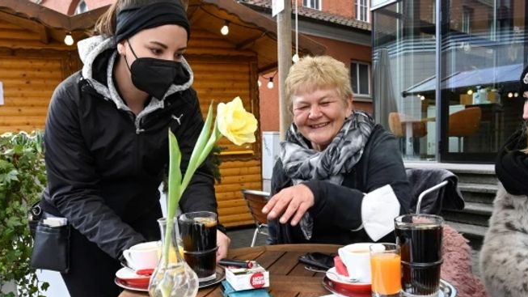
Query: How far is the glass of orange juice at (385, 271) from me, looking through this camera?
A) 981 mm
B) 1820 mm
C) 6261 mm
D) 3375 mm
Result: A) 981 mm
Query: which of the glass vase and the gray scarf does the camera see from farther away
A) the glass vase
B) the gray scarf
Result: B) the gray scarf
